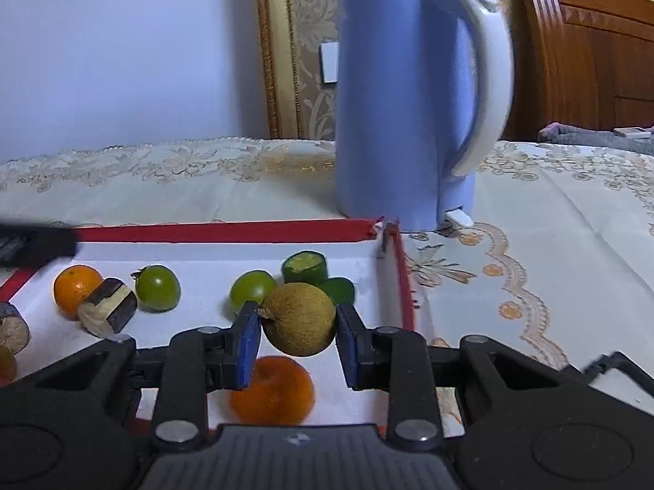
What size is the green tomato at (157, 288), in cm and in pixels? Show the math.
Physical size ≈ 3.6 cm
Opposite edges: (152, 264), (162, 312)
Apparent size = √((162 - 152)² + (312 - 264)²) = 49 px
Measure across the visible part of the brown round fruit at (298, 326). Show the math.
Physical size ≈ 2.6 cm
Opposite edges: (298, 282), (298, 357)
Apparent size = 357 - 282 = 75 px
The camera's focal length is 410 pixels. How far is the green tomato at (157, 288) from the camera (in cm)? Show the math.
Depth = focal length × physical size / apparent size = 410 × 3.6 / 49 = 30.1 cm
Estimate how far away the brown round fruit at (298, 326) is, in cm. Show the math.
Depth = focal length × physical size / apparent size = 410 × 2.6 / 75 = 14.2 cm
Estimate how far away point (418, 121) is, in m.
0.333
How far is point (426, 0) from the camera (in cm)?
29.1
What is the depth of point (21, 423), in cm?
4.9
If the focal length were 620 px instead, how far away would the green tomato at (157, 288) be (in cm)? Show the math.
Depth = focal length × physical size / apparent size = 620 × 3.6 / 49 = 45.6 cm
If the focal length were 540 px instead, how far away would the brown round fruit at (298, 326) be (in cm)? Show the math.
Depth = focal length × physical size / apparent size = 540 × 2.6 / 75 = 18.7 cm
